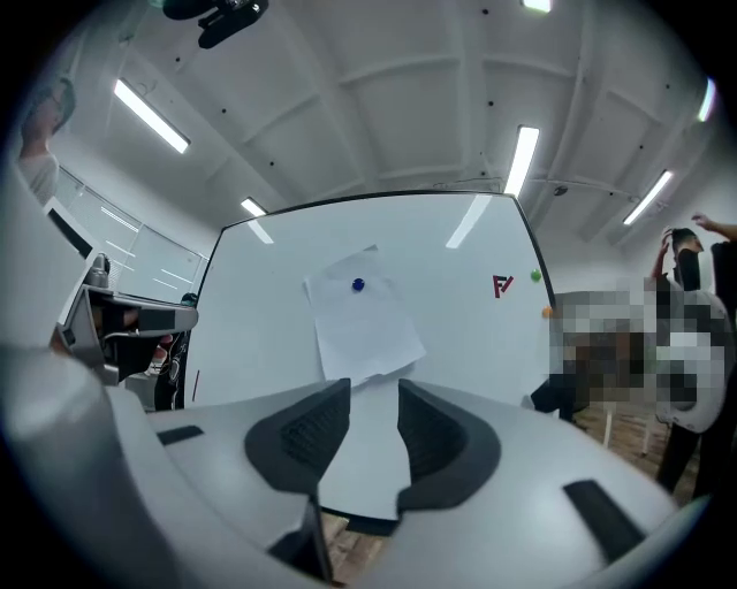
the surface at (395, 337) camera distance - 368 millimetres
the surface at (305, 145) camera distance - 2027 millimetres
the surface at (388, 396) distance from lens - 334 millimetres
